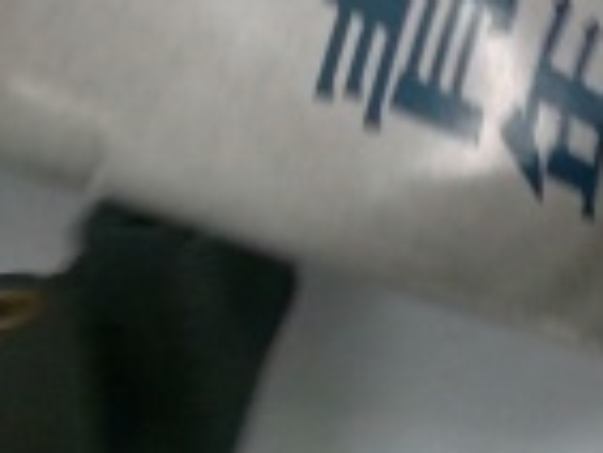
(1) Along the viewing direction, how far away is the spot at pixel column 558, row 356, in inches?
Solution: About 5.2 in
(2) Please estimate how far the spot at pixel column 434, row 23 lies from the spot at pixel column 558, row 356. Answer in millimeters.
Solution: About 70 mm
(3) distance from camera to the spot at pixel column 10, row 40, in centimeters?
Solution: About 7.9 cm
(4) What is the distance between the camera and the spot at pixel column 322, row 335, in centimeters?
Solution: About 12.4 cm
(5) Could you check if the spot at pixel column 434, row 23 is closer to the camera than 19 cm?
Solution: Yes
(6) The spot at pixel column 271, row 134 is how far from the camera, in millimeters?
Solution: About 75 mm
